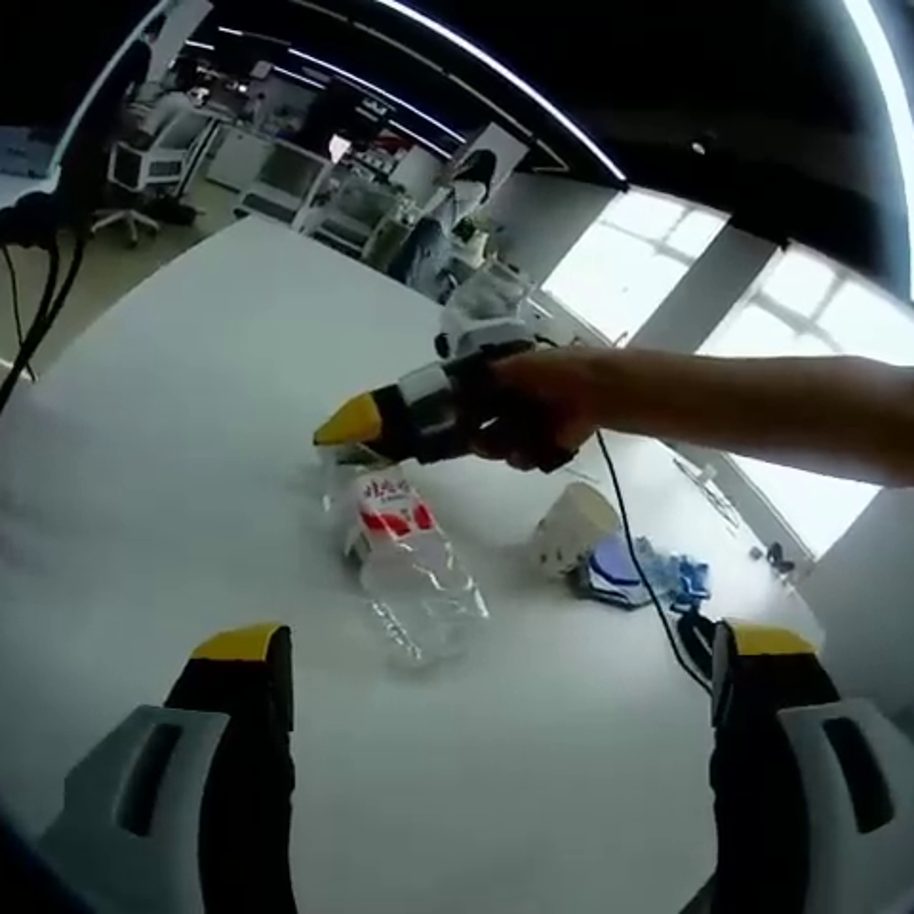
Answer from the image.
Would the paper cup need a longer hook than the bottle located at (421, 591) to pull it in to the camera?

Yes

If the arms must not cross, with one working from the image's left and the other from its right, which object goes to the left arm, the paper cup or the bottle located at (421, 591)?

The bottle

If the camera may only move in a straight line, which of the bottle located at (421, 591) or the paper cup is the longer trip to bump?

The paper cup

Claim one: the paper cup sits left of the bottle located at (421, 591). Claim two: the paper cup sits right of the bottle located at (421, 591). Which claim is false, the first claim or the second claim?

The first claim

